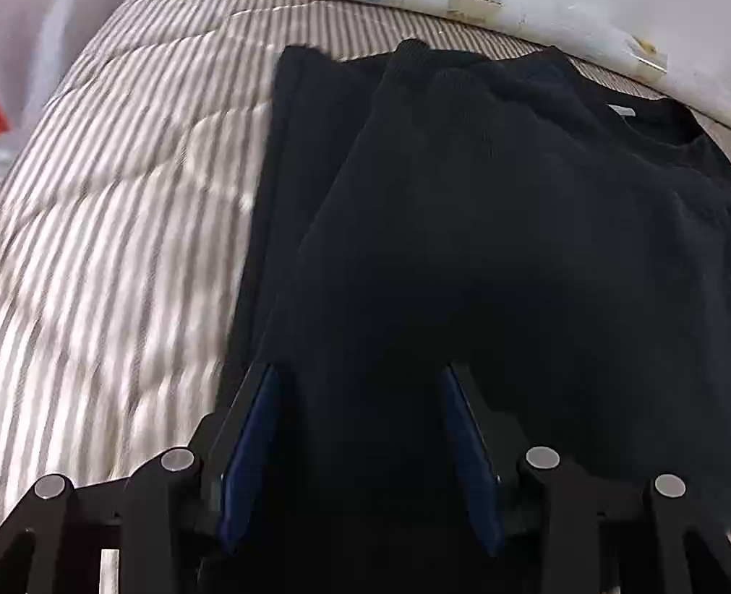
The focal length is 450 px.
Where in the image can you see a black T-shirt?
(547,230)

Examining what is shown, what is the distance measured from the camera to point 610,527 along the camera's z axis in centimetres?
6.5

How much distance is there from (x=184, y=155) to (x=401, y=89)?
0.382ft

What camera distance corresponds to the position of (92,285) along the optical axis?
0.508 feet

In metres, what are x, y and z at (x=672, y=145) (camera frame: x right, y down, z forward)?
(0.262, -0.122, 0.296)

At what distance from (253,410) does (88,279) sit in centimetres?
10.7

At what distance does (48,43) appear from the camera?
274mm

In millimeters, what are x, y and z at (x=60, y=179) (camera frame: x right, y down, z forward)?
(-151, -55, 178)

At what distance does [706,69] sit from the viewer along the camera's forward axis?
448mm

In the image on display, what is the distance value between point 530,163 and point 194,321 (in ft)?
0.56

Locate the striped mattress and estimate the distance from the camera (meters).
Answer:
(91, 265), 0.159 meters

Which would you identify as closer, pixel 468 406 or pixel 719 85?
pixel 468 406

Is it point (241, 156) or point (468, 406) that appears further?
point (241, 156)

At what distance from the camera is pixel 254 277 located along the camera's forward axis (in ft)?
0.54

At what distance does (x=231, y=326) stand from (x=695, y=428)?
0.20 meters

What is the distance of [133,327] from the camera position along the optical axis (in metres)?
0.15

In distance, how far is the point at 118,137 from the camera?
20.0cm

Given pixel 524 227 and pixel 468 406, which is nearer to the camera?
pixel 468 406

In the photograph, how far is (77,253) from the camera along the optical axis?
0.16 meters
